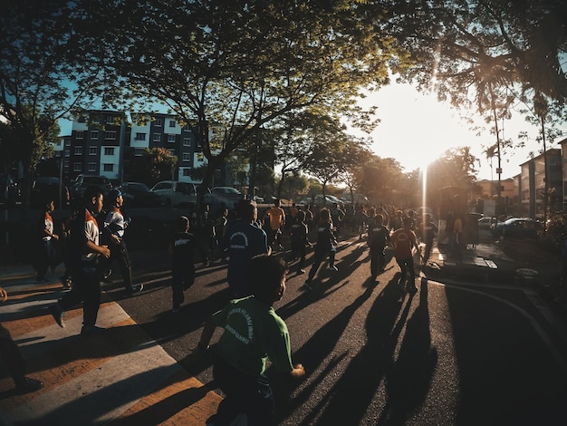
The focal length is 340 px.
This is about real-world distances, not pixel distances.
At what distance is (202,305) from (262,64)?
8118mm

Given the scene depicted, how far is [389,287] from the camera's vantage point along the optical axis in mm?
8461

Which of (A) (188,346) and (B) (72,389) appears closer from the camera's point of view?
(B) (72,389)

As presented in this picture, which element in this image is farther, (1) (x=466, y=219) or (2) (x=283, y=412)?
(1) (x=466, y=219)

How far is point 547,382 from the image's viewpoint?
3912mm

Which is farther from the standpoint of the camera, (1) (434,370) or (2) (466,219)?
(2) (466,219)

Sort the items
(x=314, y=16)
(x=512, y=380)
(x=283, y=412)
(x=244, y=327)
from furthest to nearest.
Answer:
(x=314, y=16) > (x=512, y=380) > (x=283, y=412) > (x=244, y=327)

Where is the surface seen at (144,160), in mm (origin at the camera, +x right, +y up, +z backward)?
(-18848, 7060, -46000)

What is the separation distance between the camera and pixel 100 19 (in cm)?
949

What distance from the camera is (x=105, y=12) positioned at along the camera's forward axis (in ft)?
30.9

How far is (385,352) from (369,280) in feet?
15.3

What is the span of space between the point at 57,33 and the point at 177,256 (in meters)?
8.61

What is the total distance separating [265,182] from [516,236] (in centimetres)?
3611

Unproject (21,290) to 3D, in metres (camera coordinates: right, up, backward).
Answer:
(-5.13, -1.52, -6.64)

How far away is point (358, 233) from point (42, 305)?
21.2m

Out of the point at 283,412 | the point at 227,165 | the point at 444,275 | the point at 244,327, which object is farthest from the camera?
the point at 227,165

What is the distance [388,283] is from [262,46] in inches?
318

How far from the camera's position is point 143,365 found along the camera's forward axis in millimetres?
3912

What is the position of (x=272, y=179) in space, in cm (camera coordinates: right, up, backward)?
(-178, 520, -5334)

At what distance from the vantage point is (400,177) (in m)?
62.3

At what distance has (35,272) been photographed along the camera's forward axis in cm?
823

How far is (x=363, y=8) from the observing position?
322 inches

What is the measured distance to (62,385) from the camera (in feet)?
11.2
